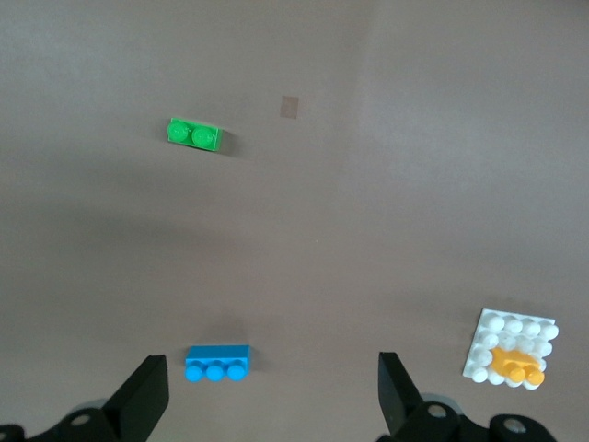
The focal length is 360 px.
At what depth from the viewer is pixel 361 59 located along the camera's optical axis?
0.495 meters

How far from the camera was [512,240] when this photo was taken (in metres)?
0.563

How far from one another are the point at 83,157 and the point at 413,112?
0.480m

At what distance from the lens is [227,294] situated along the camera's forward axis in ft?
1.842

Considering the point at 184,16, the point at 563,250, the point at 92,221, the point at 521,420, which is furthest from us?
the point at 563,250

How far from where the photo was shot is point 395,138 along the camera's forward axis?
0.521 metres

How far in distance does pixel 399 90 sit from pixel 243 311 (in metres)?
0.408

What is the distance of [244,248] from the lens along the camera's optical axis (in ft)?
1.793

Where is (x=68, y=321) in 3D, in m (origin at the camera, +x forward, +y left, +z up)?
(0.560, 0.362, -0.153)

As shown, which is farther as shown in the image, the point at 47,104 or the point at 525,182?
the point at 525,182

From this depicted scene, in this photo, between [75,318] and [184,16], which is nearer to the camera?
[184,16]

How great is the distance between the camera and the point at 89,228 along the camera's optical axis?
529mm

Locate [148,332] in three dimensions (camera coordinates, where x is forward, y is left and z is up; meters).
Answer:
(0.570, 0.239, -0.173)

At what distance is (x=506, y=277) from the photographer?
0.576 meters

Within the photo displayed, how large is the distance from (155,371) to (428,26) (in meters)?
0.538

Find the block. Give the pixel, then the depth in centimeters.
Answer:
[515,366], 56.8 centimeters

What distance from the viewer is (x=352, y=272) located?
0.563 m

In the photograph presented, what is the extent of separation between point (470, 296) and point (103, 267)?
1.918 ft
